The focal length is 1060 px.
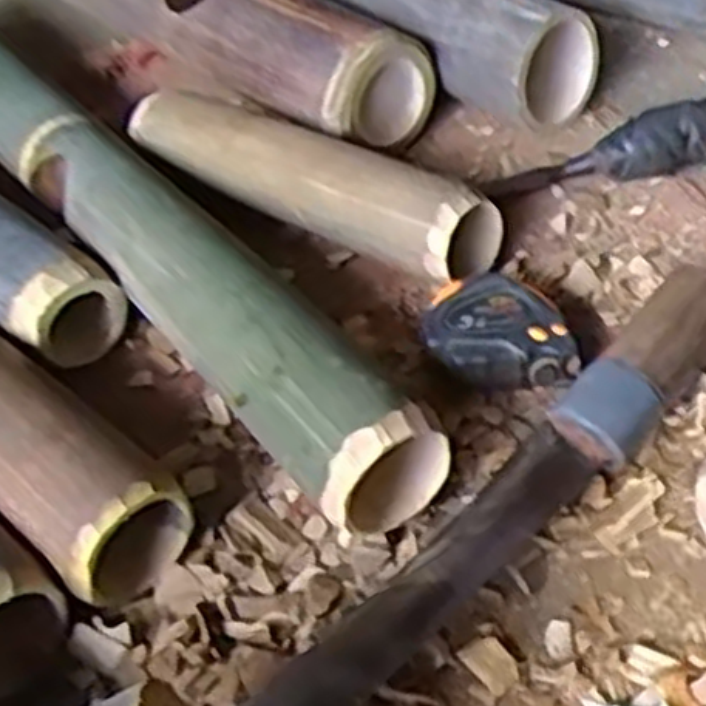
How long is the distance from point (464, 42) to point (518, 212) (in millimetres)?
112

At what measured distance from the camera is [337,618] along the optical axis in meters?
0.46

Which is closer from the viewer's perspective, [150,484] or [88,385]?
[150,484]

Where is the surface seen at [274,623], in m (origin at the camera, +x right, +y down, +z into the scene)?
(-0.032, 0.113, 0.459)

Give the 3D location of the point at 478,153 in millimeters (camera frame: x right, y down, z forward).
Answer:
(76, -122, 635)

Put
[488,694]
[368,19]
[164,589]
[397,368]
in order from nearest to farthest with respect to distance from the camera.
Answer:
[488,694]
[164,589]
[397,368]
[368,19]

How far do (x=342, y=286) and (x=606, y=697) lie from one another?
265mm

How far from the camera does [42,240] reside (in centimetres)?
58.7

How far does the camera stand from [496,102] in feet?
2.05

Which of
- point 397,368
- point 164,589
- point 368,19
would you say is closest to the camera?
point 164,589

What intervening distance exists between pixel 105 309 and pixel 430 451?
8.52 inches

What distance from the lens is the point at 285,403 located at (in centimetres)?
46.2

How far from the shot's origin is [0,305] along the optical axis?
56.5 cm

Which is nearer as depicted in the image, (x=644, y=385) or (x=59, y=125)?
(x=644, y=385)

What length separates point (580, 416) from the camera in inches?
17.96

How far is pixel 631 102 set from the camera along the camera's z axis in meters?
0.66

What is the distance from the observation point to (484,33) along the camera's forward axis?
0.61 meters

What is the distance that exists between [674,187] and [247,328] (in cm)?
26.4

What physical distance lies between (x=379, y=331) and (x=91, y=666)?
0.684ft

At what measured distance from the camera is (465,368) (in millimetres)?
502

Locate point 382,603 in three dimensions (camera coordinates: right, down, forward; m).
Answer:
(0.013, 0.101, 0.440)

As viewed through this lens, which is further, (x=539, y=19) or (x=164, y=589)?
(x=539, y=19)

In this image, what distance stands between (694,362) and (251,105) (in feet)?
1.12
